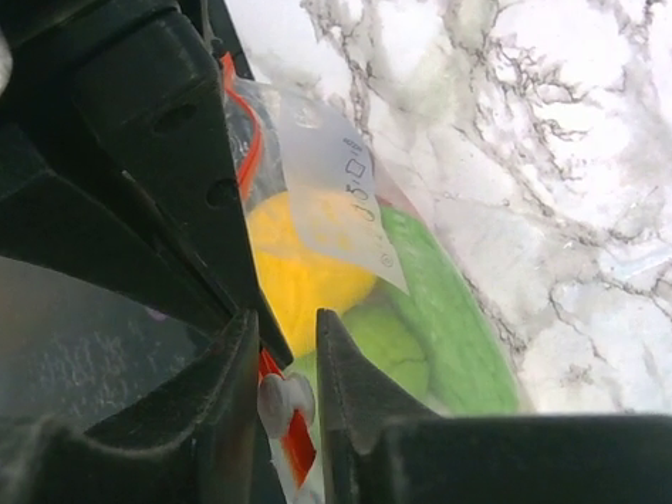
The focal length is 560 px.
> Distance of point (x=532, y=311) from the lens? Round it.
39 centimetres
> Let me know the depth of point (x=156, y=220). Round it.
13 centimetres
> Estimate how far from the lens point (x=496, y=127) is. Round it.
42 centimetres
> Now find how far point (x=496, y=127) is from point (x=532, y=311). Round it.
14 centimetres
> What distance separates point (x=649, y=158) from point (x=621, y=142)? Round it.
2 centimetres
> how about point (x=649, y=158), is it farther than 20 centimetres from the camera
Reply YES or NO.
YES
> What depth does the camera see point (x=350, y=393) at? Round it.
9 centimetres
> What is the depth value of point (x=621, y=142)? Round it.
38 centimetres
